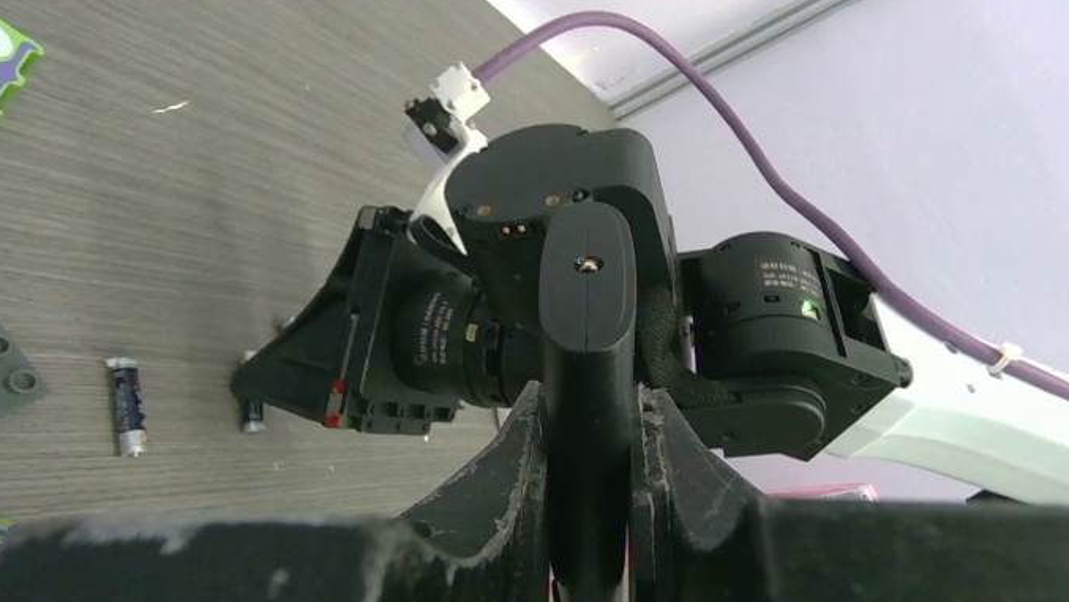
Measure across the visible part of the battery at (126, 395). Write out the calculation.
True span ≈ 4.2 cm
Edge pixels: (121, 358), (135, 455)
Span in the image = √((135 - 121)² + (455 - 358)²) = 98 px
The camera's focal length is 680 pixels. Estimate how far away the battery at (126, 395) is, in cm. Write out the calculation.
Distance from the camera = focal length · true span / span in the image = 680 · 4.2 / 98 = 29.1 cm
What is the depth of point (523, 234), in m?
0.20
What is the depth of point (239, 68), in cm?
41.8
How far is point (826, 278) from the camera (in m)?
0.27
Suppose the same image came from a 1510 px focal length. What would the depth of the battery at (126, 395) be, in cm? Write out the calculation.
Distance from the camera = focal length · true span / span in the image = 1510 · 4.2 / 98 = 64.7 cm
